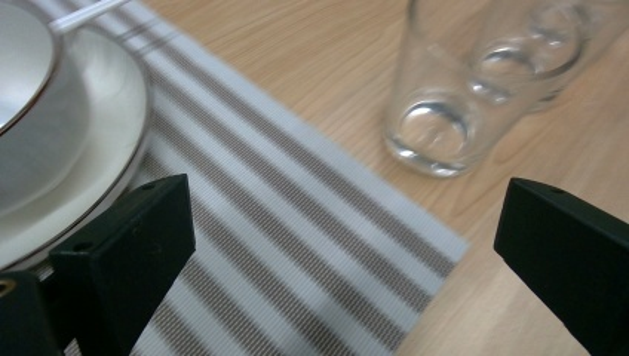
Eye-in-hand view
Where along the depth axis is the plate, counting from the camera (cm)? Digits only.
20.2
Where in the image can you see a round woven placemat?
Round woven placemat not visible
Locate the striped placemat and estimate the distance from the camera (cm).
(295, 244), 17.5 centimeters
